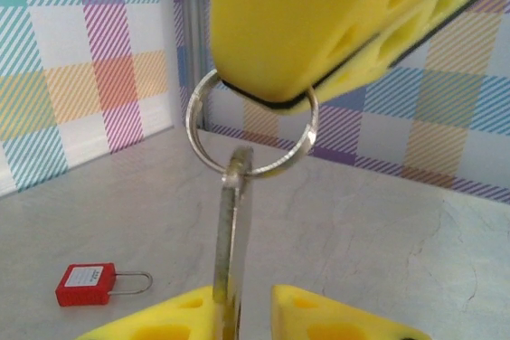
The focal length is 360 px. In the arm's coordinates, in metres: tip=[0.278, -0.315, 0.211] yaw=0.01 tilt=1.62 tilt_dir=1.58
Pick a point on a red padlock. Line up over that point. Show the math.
Red padlock: at (85, 285)
Spot straight below the gripper: below the image
Gap right in the image ≈ -0.150 m
Gap up in the image ≈ 0.193 m
Image right, in the arm's axes = (cos(yaw), sin(yaw)) = (cos(0.01), sin(0.01)) = (1.000, 0.010)
Image up, in the arm's axes = (-sin(yaw), cos(yaw)) = (-0.010, 1.000)
Move = gap right × image right + gap up × image up = -0.150 × (1.000, 0.010) + 0.193 × (-0.010, 1.000) = (-0.152, 0.192) m
New position = tip + move = (0.278, -0.315) + (-0.152, 0.192) = (0.126, -0.123) m
Length of the move = √((-0.152)² + 0.192²) = 0.245 m
Lined up before the move (within 0.02 m)? 0.245 ≥ 0.02, so no
